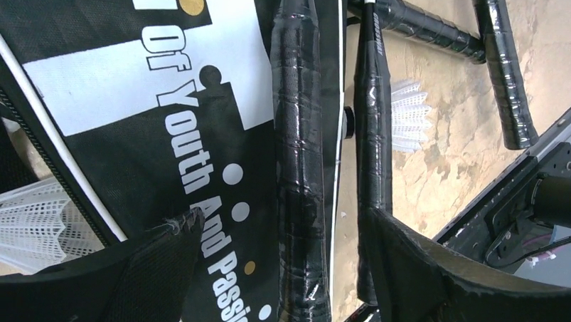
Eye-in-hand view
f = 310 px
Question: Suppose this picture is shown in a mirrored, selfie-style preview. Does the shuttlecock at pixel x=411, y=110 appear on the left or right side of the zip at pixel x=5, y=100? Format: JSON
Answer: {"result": "left"}

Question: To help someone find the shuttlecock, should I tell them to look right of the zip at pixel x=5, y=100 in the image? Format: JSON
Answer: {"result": "yes"}

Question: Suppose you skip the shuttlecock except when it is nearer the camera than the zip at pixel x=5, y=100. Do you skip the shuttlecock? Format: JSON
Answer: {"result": "yes"}

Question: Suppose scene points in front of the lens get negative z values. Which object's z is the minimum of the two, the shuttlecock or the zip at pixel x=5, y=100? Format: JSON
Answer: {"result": "the shuttlecock"}

